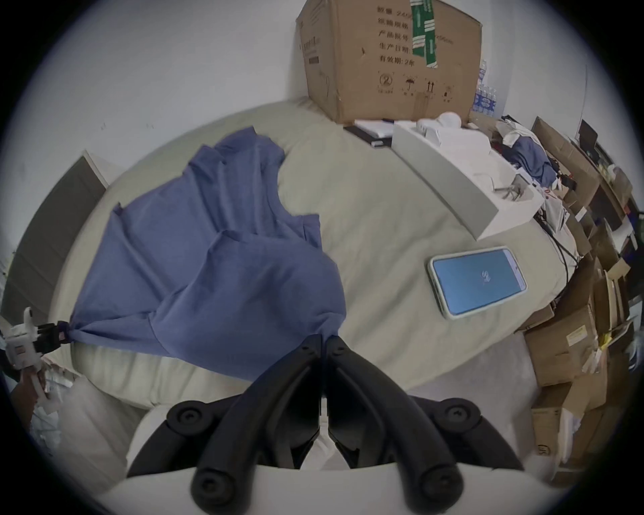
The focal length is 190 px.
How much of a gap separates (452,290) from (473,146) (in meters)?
0.296

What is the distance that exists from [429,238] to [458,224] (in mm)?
65

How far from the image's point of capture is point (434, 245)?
0.705ft

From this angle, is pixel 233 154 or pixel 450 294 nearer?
pixel 450 294

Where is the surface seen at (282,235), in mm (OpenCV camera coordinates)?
(-49, -28, 233)

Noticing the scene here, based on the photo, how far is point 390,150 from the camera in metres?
0.356

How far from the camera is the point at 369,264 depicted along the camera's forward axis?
8.19 inches

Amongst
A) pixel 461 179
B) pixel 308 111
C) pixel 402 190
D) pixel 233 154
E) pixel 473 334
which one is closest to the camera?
pixel 473 334

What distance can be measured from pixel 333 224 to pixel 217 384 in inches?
9.11

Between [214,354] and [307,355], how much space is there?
130mm

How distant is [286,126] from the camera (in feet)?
1.575

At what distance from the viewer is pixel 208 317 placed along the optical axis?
0.565ft

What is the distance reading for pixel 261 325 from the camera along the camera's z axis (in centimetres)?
17.2

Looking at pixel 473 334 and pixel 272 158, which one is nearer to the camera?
pixel 473 334

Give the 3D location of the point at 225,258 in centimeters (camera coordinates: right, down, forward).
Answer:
(-11.8, 0.0, 21.5)

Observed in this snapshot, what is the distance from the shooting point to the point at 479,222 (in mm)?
200

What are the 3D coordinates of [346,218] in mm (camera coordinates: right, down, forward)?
(33, -53, 249)

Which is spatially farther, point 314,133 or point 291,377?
point 314,133

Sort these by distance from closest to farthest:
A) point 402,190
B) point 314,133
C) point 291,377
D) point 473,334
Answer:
point 291,377
point 473,334
point 402,190
point 314,133

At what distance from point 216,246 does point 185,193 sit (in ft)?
0.663

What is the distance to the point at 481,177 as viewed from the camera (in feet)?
0.680

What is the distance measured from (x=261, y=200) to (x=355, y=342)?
0.759 ft

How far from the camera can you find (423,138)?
265mm
